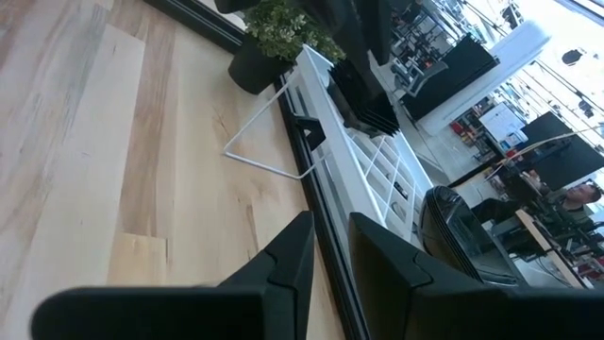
Query: Which has more distance from the camera: the spot at (558, 42) or the spot at (398, 222)?
Result: The spot at (558, 42).
Query: What's the depth of the spot at (149, 274) in this frame?
Result: About 8.5 in.
Query: Nearer to camera: the spot at (476, 183), or the spot at (96, 238)?
Result: The spot at (96, 238) sits closer.
